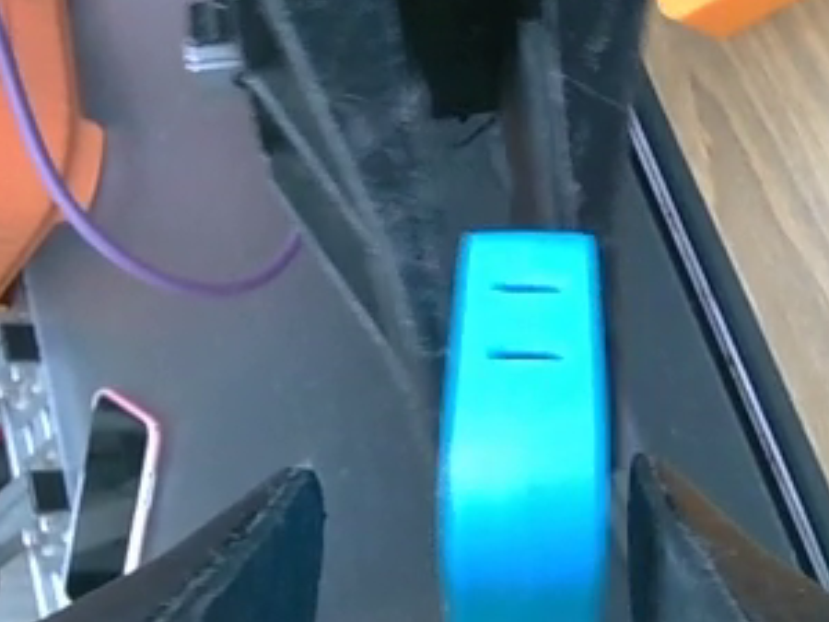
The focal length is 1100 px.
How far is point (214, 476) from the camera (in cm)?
63.2
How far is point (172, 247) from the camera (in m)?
0.666
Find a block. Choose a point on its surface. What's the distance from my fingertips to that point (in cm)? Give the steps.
Where the fingertips would meet: at (472, 484), depth ≈ 14.9 cm
Block: at (526, 501), depth ≈ 11.3 cm
Ahead = object depth − fingertip depth = 11.3 − 14.9 = -3.6 cm
Right of the fingertips ≈ 0.7 cm
Down from the fingertips ≈ -0.3 cm
Distance = √(ahead² + right² + down²) = √((-3.6)² + 0.7² + (-0.3)²) = 3.7 cm
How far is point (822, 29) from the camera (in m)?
0.387
